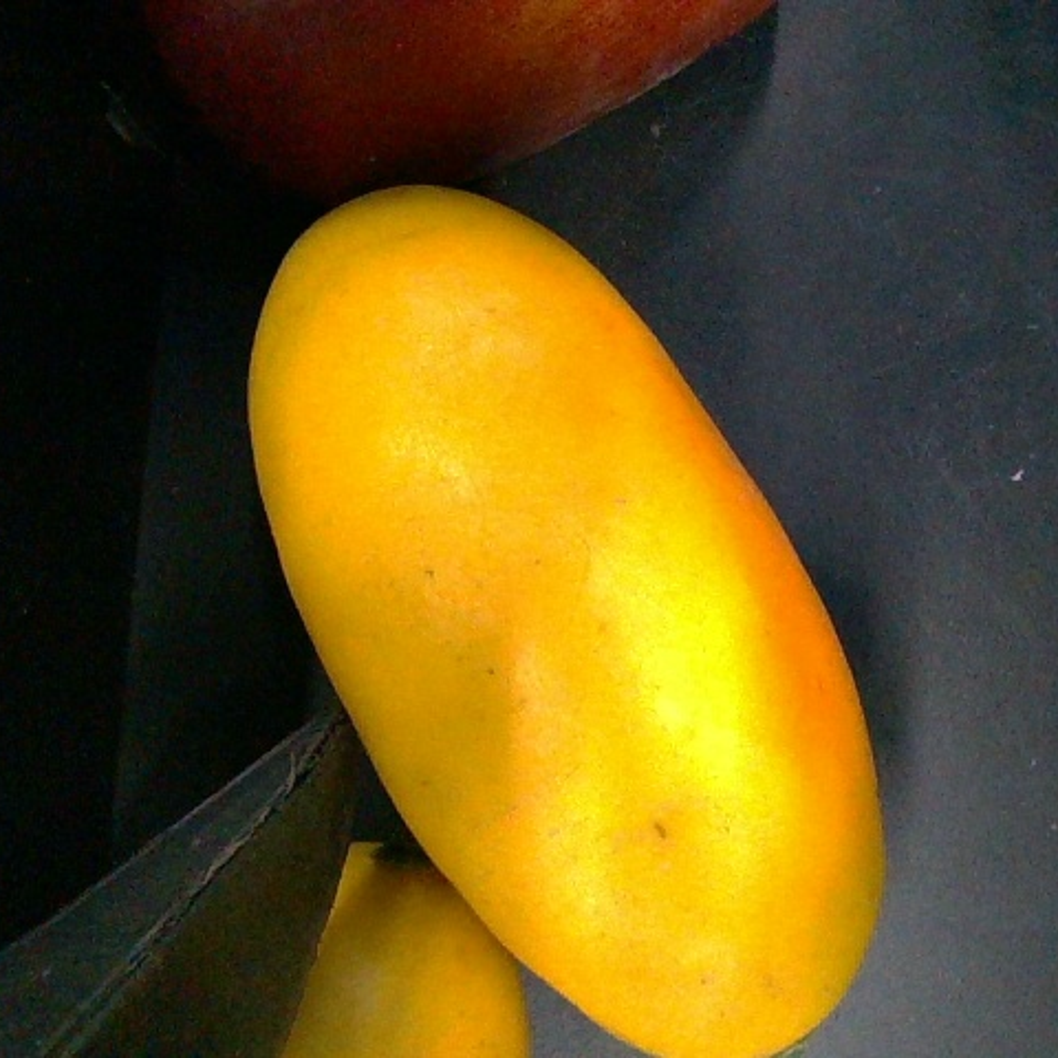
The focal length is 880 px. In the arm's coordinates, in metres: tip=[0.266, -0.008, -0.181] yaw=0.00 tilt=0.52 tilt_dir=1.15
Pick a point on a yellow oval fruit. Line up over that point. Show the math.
Yellow oval fruit: at (565, 616)
Going straight down, the gripper lands at: (711, 736)
Gap right in the image ≈ -0.017 m
Gap up in the image ≈ 0.015 m
Image right, in the arm's axes = (cos(yaw), sin(yaw)) = (cos(0.00), sin(0.00)) = (1.000, 0.000)
Image up, in the arm's axes = (-sin(yaw), cos(yaw)) = (0.000, 1.000)
Move = gap right × image right + gap up × image up = -0.017 × (1.000, 0.000) + 0.015 × (0.000, 1.000) = (-0.017, 0.015) m
New position = tip + move = (0.266, -0.008) + (-0.017, 0.015) = (0.249, 0.007) m
Length of the move = √((-0.017)² + 0.015²) = 0.023 m
Lined up to begin with (within 0.02 m)? 0.023 ≥ 0.02, so no
